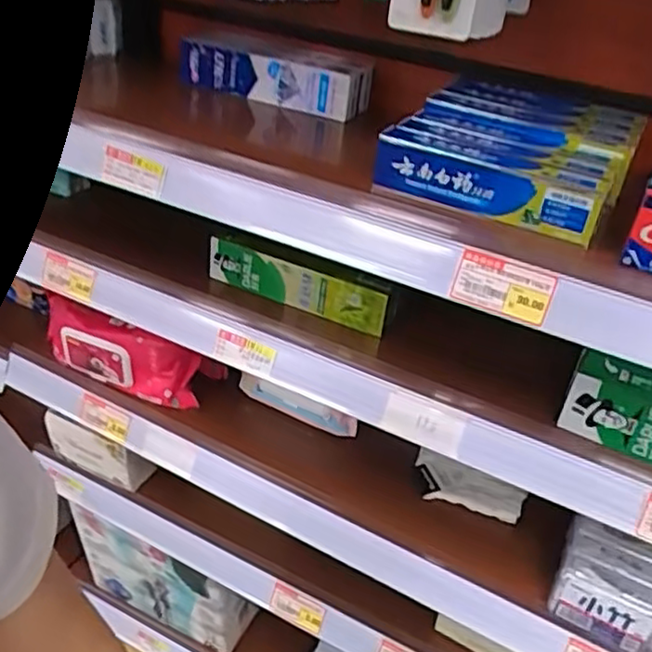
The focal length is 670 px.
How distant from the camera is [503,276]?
0.474 metres

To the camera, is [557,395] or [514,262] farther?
[557,395]

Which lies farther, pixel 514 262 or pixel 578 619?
pixel 578 619

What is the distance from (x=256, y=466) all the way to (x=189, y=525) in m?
0.196

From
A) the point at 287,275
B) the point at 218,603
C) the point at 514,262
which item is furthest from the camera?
the point at 218,603

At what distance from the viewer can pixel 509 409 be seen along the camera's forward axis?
0.548m

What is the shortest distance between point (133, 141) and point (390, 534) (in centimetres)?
44.2

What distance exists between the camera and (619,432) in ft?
1.774

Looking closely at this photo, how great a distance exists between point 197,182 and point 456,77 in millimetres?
294

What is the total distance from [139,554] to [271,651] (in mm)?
243

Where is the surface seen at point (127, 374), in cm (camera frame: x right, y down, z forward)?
(-22.5, 5.5, 75.9)

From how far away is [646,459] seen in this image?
0.536 meters

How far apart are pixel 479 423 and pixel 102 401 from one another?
445 mm

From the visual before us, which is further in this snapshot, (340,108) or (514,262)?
(340,108)

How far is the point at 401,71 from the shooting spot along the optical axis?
0.701m

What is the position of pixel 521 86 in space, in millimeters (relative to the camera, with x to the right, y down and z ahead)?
(181, -221, 618)

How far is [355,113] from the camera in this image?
2.199 feet

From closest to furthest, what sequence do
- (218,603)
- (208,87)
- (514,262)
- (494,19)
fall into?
(514,262)
(494,19)
(208,87)
(218,603)

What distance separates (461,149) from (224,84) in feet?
1.028

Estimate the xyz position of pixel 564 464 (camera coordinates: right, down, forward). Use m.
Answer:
(0.191, 0.111, 0.536)

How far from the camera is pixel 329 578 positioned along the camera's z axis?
786mm

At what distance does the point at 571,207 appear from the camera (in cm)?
49.1

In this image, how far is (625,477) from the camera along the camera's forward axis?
520 millimetres
